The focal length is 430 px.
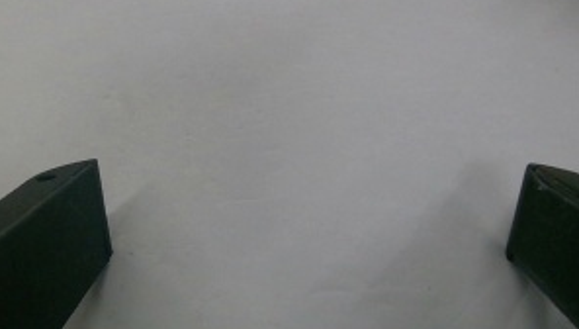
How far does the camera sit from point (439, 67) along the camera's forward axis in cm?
12.7

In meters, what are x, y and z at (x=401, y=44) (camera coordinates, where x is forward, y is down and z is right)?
(0.130, -0.036, 0.034)

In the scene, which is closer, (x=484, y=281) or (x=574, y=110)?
(x=484, y=281)

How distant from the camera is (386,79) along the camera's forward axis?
0.124 metres

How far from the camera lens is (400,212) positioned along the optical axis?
4.11 inches

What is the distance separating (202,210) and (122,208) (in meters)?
0.019

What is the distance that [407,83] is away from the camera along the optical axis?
12.3 centimetres

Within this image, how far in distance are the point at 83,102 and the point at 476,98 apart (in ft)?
0.357

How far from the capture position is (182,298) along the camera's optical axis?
0.092m

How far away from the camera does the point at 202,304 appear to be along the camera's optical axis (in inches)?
3.60

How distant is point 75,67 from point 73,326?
0.233 feet

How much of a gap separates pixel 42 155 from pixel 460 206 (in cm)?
10.6

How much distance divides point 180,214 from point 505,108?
0.093m

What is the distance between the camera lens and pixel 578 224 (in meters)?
0.069

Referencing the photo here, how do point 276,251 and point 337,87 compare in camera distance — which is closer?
point 276,251

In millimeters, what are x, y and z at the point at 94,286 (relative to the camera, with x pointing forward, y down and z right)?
(92, 27, -43)

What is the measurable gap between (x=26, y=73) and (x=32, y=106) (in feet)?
0.039

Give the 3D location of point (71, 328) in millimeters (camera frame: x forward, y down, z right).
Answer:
(88, 35, -47)

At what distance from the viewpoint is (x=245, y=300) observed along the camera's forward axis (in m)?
0.092

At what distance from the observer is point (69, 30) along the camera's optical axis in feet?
0.413

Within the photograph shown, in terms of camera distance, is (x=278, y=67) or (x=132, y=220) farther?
(x=278, y=67)
